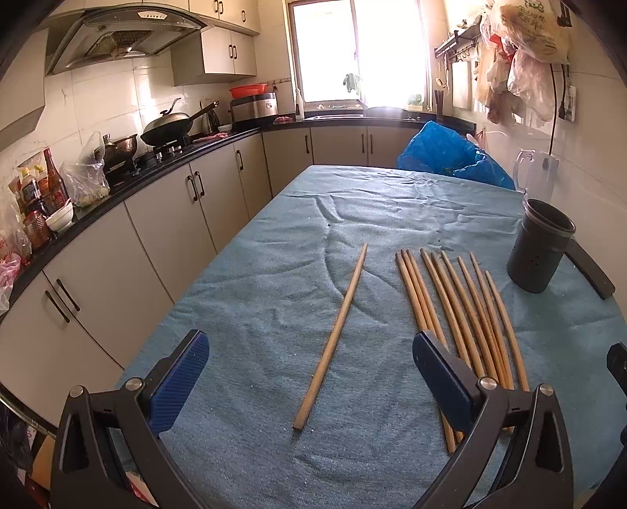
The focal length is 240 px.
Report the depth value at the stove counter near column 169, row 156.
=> 37.0 in
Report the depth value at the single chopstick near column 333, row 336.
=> 7.9 in
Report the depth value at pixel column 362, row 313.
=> 9.0 in
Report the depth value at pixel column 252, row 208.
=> 61.4 in
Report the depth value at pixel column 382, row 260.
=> 11.5 in
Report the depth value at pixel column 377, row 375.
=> 6.8 in
